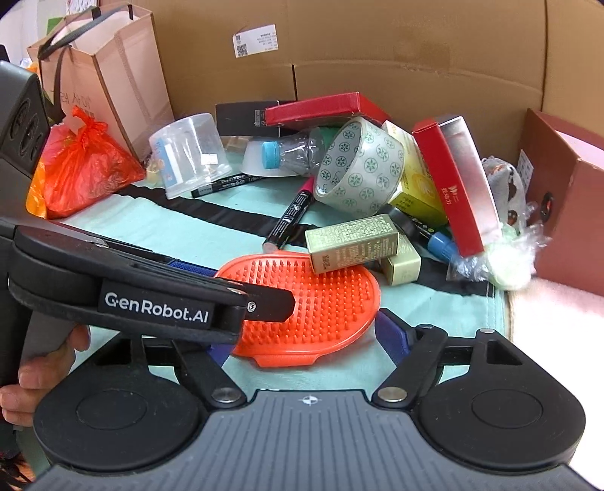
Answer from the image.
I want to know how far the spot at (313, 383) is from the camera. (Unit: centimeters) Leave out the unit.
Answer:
14.2
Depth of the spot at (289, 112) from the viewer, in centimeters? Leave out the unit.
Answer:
24.9
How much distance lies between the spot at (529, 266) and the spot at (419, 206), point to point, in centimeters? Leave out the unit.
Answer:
10.4
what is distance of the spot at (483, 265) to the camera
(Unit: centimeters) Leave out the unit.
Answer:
17.7
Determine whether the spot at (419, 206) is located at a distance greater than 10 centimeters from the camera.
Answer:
Yes.
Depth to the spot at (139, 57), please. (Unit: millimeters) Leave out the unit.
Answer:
288
